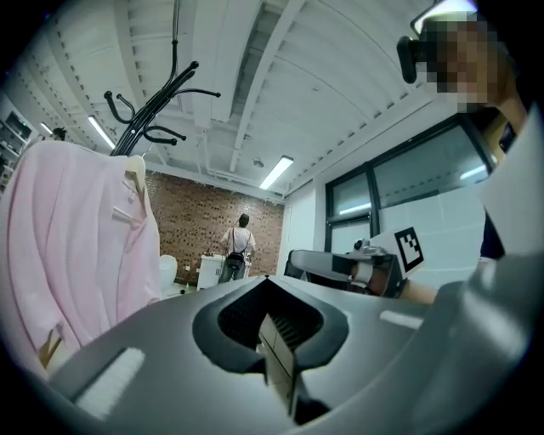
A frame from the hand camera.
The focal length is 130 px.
distance from the point at 199,110 to the point at 177,145?
1) 2.28 meters 2) 1.60 meters

2

Which one is closer up, the point at 262,259 or the point at 319,178?
1) the point at 319,178 2) the point at 262,259

1

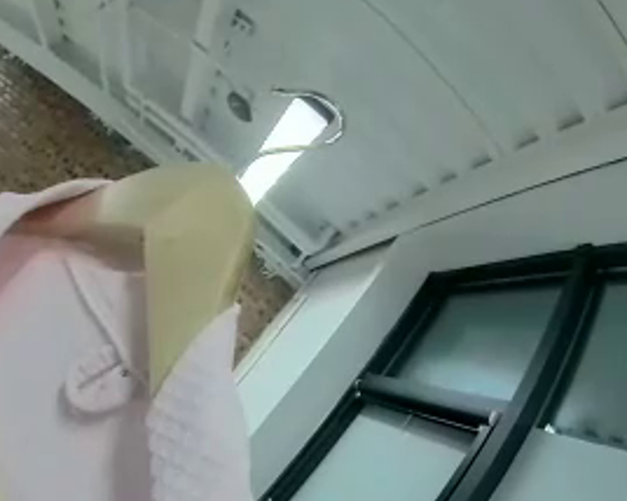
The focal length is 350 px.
distance from the point at 111,57 to the point at 441,312?
1) 1.67 meters 2) 2.87 meters 3) 4.94 meters 4) 8.48 meters

2

Which one is closer up, the point at 319,263 or the point at 307,424?
1) the point at 307,424 2) the point at 319,263

1

